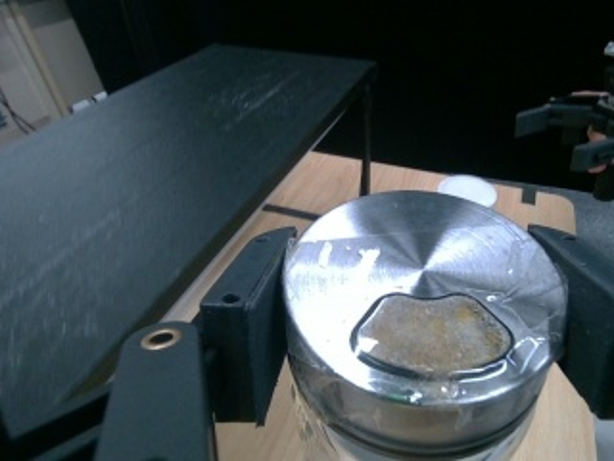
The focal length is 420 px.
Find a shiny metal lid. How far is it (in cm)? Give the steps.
Pixel: (426, 287)
Endpoints: (290, 321), (563, 321)
Apparent span = 563 - 290 = 273 px
True span ≈ 5.0 cm
Distance = focal length * true span / apparent span = 420 * 5.0 / 273 = 7.7 cm
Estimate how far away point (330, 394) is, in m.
0.071
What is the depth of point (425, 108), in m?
1.380
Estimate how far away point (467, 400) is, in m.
0.065
